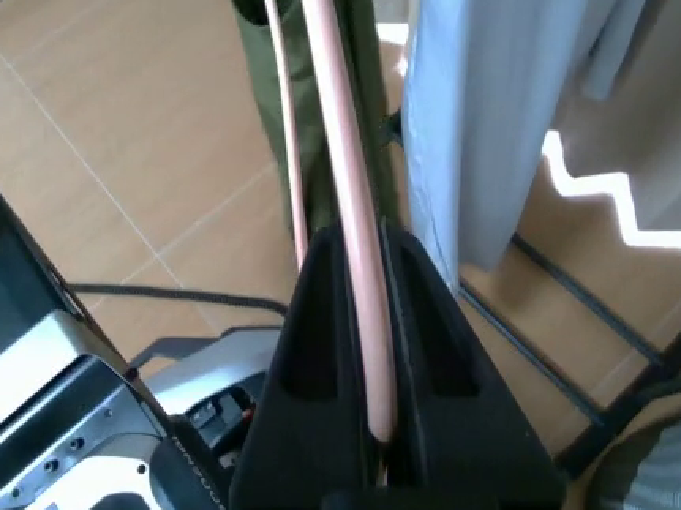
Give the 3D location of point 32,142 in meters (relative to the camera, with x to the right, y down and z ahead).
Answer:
(-0.837, -0.304, 1.364)

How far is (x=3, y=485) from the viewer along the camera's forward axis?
40.3 centimetres

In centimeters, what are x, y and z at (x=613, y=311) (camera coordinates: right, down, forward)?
(53.5, 11.2, 101.9)

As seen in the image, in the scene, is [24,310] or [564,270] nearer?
[24,310]

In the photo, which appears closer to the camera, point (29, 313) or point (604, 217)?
point (29, 313)

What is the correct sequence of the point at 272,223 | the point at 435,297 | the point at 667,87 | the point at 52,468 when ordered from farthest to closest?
the point at 272,223 → the point at 667,87 → the point at 52,468 → the point at 435,297

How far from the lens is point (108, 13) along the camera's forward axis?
148.6 centimetres

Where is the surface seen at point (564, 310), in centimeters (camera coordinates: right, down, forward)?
(44.6, 11.1, 103.5)

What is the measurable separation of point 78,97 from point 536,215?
1.232 metres

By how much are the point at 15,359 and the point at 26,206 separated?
106.1 cm

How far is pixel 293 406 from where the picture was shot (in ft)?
0.281

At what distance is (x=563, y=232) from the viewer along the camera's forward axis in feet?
3.552

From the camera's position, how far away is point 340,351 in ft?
0.314

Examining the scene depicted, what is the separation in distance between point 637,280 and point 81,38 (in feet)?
5.139

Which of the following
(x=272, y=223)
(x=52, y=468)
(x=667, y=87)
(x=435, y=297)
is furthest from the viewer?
(x=272, y=223)

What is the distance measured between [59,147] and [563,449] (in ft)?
4.551

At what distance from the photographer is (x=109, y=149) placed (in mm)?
1327

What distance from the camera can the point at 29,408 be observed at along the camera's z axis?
40.6 cm

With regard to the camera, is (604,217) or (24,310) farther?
(604,217)

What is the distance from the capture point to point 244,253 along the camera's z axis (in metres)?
1.180

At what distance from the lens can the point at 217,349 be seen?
2.727 feet

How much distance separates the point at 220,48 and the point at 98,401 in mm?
1193

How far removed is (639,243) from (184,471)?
3.277 feet
